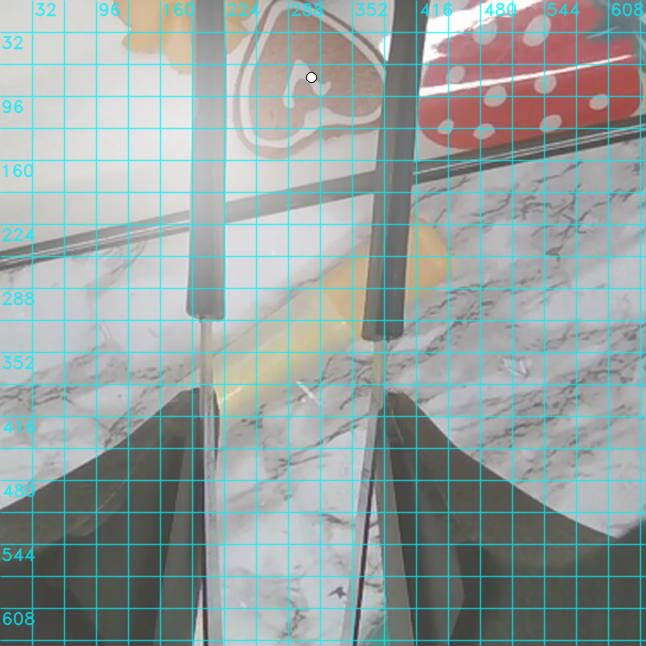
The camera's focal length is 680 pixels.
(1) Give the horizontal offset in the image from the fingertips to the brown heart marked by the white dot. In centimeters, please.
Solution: right 0.3
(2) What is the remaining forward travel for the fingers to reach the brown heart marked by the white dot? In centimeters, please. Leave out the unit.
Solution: 10.4
